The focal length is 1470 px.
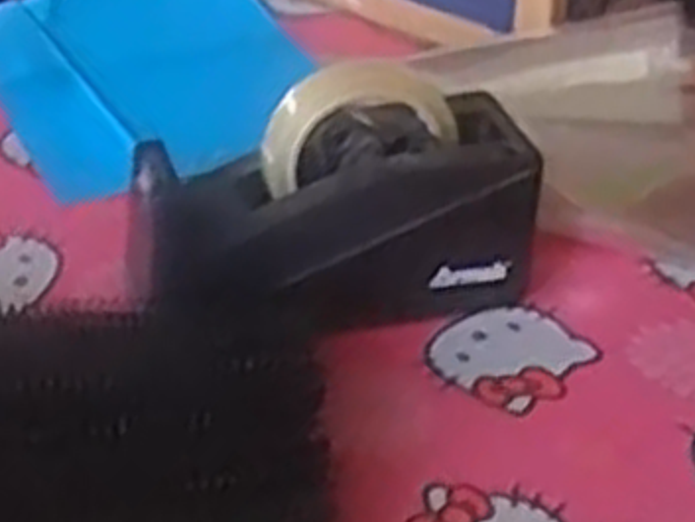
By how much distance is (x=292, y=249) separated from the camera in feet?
2.357

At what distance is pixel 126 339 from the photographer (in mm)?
659

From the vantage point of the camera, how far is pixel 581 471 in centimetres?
68.5

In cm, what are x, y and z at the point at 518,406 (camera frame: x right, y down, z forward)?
(8.4, 7.1, 71.8)

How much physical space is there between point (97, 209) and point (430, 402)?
0.850ft

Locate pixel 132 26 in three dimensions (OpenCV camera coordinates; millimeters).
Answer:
(-154, -168, 1051)

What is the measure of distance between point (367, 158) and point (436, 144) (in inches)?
1.63

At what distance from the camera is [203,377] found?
2.130 ft

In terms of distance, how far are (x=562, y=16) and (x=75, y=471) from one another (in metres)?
0.519

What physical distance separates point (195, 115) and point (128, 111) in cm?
4.9

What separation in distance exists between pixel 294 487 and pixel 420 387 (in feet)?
0.389

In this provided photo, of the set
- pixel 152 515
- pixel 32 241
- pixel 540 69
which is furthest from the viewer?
pixel 540 69

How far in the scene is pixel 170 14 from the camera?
3.480ft

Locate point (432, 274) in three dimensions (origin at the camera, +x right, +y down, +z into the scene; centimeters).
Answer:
(4.3, 0.7, 75.0)

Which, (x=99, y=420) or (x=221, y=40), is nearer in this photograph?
(x=99, y=420)

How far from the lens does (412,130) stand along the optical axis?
2.466 feet

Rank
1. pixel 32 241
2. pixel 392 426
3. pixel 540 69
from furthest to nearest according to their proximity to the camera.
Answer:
pixel 540 69, pixel 32 241, pixel 392 426

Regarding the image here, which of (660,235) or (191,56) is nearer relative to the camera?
(660,235)

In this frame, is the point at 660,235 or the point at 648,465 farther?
the point at 660,235

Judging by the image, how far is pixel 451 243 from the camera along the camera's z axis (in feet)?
2.450

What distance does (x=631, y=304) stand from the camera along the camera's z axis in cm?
79.3

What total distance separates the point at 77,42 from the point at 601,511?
0.544m

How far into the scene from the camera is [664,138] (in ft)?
3.092
